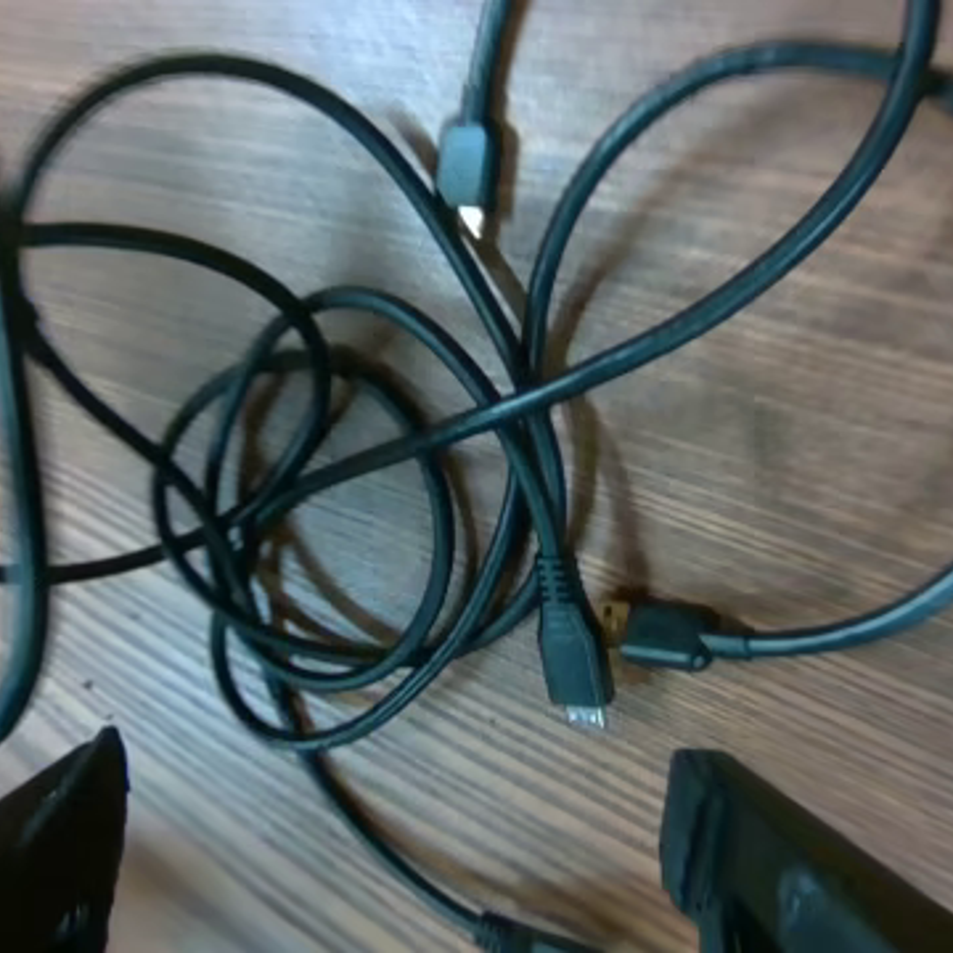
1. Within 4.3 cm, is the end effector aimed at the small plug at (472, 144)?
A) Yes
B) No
B)
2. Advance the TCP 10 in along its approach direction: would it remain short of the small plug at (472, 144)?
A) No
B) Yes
A)
